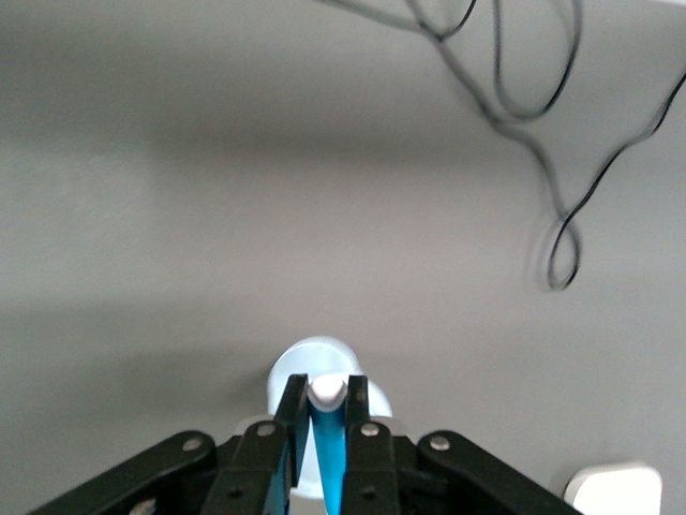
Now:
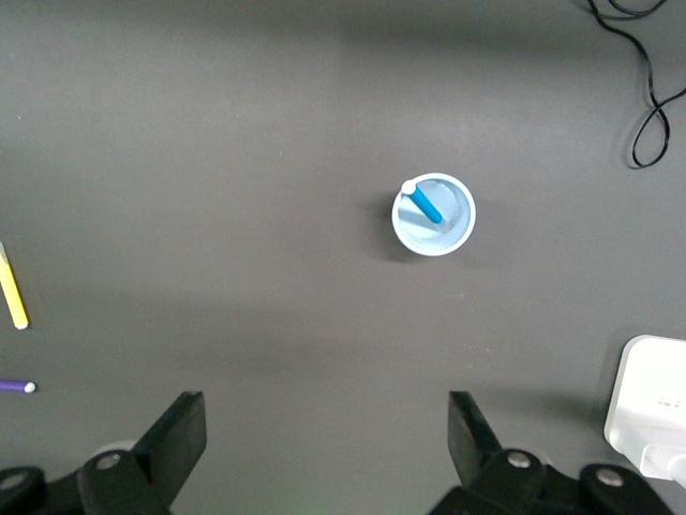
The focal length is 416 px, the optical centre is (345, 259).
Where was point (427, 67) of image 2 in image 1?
[287, 187]
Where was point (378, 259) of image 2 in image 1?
hidden
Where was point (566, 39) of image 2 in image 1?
[458, 143]
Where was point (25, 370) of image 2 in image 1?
out of view
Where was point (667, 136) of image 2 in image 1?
[578, 247]
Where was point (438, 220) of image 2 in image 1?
hidden
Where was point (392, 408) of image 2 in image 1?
out of view
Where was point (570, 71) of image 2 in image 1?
[468, 181]
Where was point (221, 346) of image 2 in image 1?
out of view
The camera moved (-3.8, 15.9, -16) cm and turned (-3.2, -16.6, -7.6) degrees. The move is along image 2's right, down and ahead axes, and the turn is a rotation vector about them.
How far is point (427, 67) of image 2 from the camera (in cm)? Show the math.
In image 1: (287, 187)
Lens distortion: small
Corrected for the turn = (287, 187) rotated by (3.2, 16.6, 7.6) degrees = (420, 163)
Disparity in y = 163 - 67 = 96 px
Pixels from centre = 163 - 259 = -96 px
Depth = (focal length * move down - pixels from centre * move ahead) / disparity = (416 * 15.9 - (-96) * (-16)) / 96 = (6614.4 - 1536) / 96 = 5078.4 / 96 = 52.9 cm
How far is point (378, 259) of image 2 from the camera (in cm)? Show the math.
In image 1: hidden, so can't triangulate
Depth by eye ~ 56.4 cm
